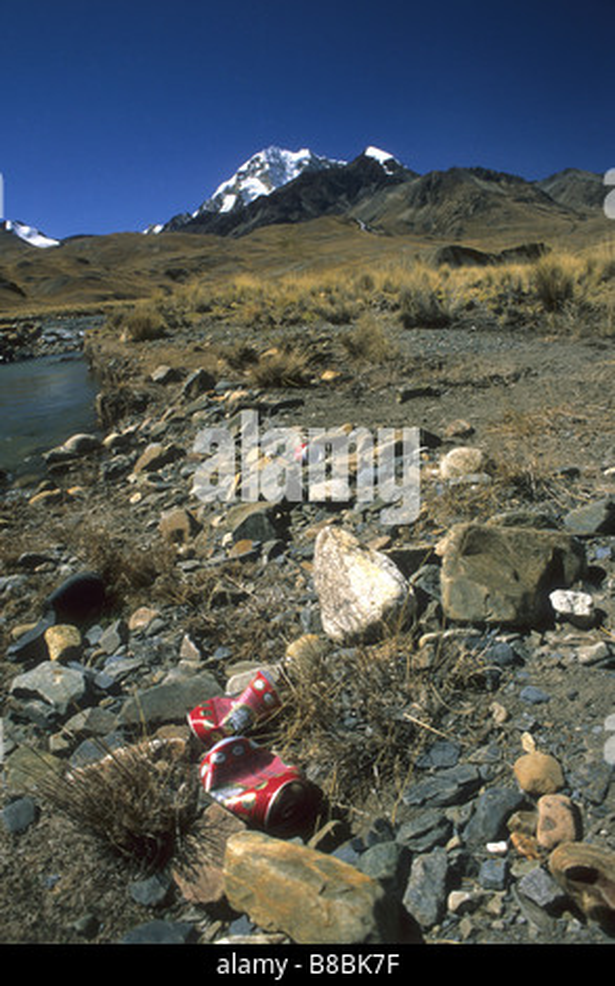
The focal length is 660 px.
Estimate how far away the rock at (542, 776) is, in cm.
61.2
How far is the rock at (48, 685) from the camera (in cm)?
84.7
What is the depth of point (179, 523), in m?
1.274
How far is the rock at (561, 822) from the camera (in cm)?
56.9
